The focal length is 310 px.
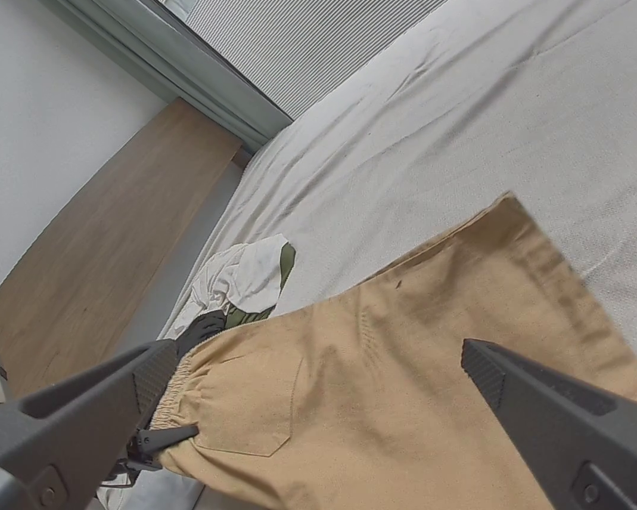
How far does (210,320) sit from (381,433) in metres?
0.421

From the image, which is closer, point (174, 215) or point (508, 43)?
point (508, 43)

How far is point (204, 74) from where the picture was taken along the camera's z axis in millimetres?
1108

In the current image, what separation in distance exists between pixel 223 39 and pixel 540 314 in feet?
4.827

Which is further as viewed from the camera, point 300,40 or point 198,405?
point 300,40

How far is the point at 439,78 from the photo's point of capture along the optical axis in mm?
480

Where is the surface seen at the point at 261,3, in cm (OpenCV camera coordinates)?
(-23.5, -99.0, 96.1)

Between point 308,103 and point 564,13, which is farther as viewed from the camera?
point 308,103

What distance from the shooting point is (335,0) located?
90.2cm

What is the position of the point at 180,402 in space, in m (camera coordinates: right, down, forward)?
(-0.179, 0.200, 0.380)

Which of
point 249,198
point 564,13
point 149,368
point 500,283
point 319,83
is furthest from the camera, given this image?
point 319,83

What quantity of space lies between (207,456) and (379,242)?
315mm

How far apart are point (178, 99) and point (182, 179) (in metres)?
0.433

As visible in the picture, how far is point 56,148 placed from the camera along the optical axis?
0.894m

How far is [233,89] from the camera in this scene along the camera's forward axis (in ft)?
3.845

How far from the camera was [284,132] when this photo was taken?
4.039 ft

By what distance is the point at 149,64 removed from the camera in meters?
1.076

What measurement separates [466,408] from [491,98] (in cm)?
36.8

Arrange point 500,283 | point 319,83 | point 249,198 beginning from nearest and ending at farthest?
point 500,283
point 249,198
point 319,83

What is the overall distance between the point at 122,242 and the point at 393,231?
94.5 cm

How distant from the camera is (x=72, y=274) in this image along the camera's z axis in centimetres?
81.6

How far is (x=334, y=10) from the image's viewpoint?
0.931 metres

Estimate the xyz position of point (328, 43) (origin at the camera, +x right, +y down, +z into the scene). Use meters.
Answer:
(0.040, -0.832, 1.040)
